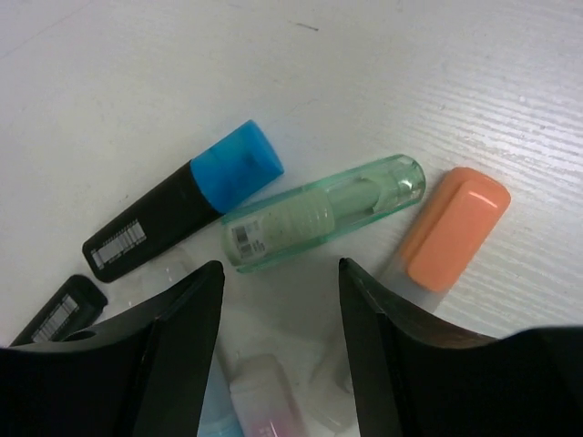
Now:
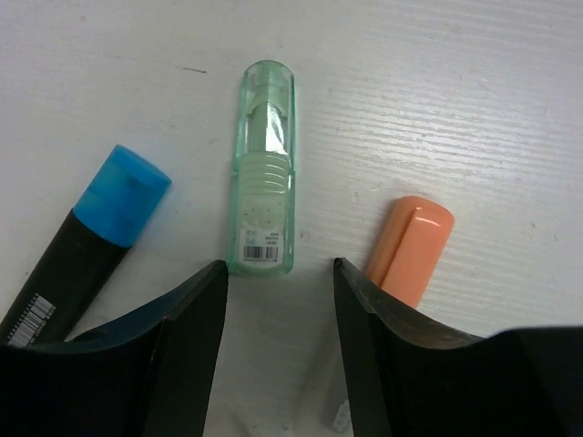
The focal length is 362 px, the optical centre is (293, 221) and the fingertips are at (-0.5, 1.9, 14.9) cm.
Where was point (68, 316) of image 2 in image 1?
[153, 249]
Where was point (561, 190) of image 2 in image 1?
out of view
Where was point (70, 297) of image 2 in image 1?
[162, 234]
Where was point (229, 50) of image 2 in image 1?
[344, 10]
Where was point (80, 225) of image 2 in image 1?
[191, 178]
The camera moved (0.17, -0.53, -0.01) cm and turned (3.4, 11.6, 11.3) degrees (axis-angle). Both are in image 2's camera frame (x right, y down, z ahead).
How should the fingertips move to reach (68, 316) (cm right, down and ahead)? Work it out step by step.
Match in image 1: (153, 249)
Lens distortion: too large to triangulate
Depth by eye ≈ 14.0 cm
Right of the camera = (x - centre x) × depth / focal length = (68 - 293) × 14.0 / 362 = -8.7 cm
Down from the camera = (y - centre y) × depth / focal length = (316 - 221) × 14.0 / 362 = 3.7 cm
From the fingertips = (right, down, depth) - fingertips = (-8.7, 3.7, 14.0) - (-0.5, 1.9, 14.9) = (-8.2, 1.8, -0.9) cm
Between the fingers? no
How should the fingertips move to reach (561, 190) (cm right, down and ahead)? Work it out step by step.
Match in image 1: out of view, so can't triangulate
Depth by eye ≈ 14.7 cm
Right of the camera ≈ 11.1 cm
Down from the camera ≈ -1.3 cm
From the fingertips = (right, down, depth) - fingertips = (11.1, -1.3, 14.7) - (-0.5, 1.9, 14.9) = (11.6, -3.2, -0.2) cm
Between the fingers? no
